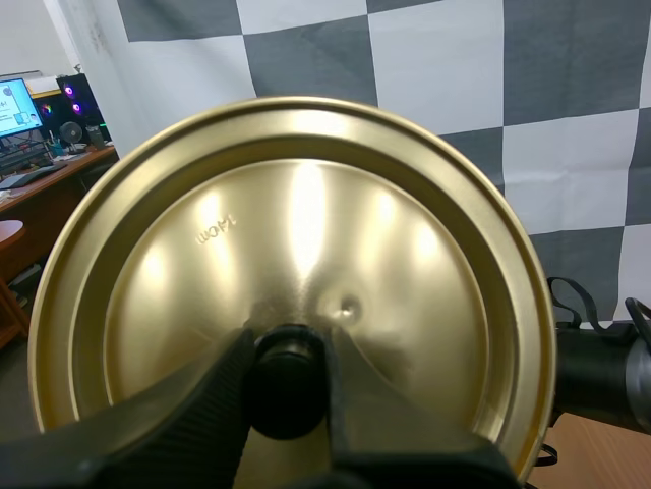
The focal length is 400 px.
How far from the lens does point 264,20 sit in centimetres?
48.5

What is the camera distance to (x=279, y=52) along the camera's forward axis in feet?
1.635

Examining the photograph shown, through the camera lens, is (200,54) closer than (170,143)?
No

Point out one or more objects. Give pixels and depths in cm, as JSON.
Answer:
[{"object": "lid", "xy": [305, 255], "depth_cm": 14.5}]

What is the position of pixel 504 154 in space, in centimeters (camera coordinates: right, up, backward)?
(22.9, 11.9, -52.6)

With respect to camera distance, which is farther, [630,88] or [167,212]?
[630,88]

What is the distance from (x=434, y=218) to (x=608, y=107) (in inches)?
18.83

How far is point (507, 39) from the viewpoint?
1.540 feet

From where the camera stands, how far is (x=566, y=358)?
24.2 cm

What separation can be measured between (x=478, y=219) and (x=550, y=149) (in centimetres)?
45.4

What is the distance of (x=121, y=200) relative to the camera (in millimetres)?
141

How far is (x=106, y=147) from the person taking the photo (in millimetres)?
3284

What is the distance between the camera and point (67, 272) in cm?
14.1

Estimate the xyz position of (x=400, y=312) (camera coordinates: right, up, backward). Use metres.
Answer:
(0.025, -0.025, -0.146)

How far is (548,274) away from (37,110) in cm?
396.1

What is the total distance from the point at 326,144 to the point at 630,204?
1.818ft

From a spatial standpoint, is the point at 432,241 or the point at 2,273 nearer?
the point at 432,241

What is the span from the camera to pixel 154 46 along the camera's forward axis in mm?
503
